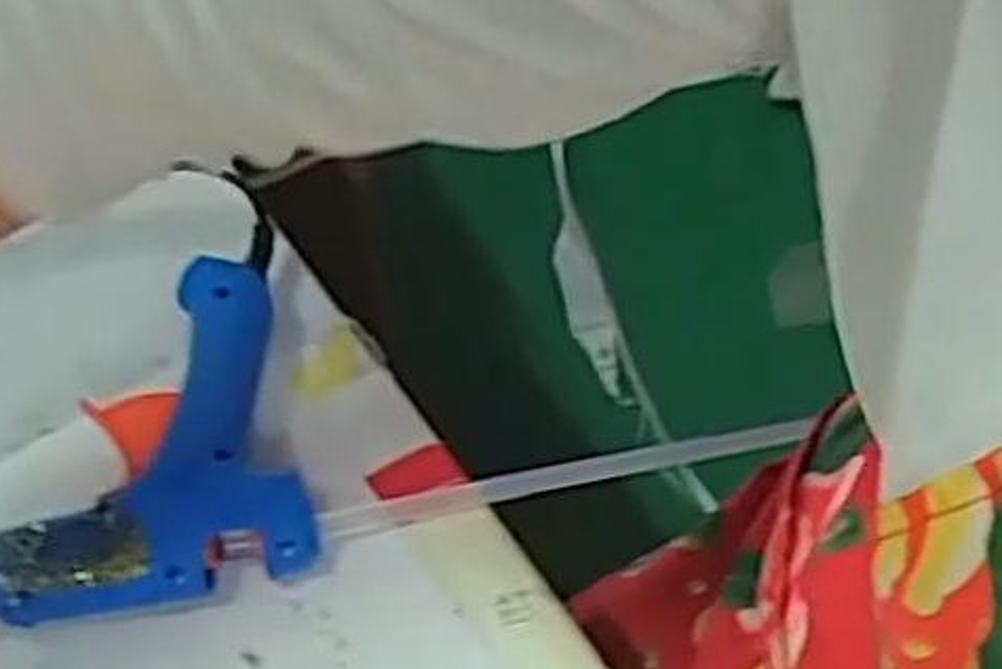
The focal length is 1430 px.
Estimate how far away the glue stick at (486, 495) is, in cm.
46.9
